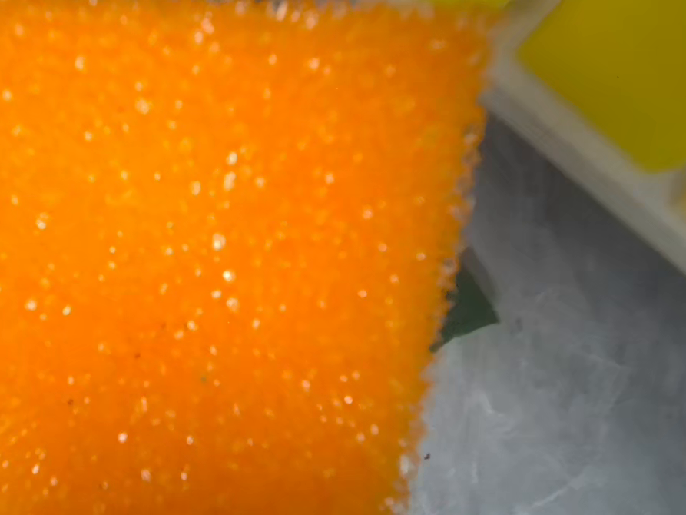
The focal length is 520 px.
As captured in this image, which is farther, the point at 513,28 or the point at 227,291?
the point at 513,28

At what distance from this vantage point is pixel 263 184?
0.06 m

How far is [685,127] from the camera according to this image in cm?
23.5

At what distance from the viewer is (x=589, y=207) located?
12.94 inches

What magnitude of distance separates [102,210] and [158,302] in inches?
0.50

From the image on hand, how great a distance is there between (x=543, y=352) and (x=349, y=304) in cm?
27.6

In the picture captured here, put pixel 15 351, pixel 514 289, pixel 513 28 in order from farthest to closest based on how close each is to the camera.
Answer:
pixel 514 289
pixel 513 28
pixel 15 351

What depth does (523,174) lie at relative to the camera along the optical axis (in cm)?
32.4

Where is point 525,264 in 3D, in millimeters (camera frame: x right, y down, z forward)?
(90, 4, 322)

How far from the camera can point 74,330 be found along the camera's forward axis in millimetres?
58

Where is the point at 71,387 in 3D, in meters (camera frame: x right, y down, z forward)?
(-0.034, 0.016, 0.059)

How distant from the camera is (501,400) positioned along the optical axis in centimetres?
31.8

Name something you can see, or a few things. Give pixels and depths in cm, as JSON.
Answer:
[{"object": "orange sponge", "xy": [172, 274], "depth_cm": 6.1}]

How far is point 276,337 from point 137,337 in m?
0.02

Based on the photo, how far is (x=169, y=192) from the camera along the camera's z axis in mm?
58

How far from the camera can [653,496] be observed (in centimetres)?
33.0

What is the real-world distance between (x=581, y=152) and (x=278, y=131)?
22.2 cm
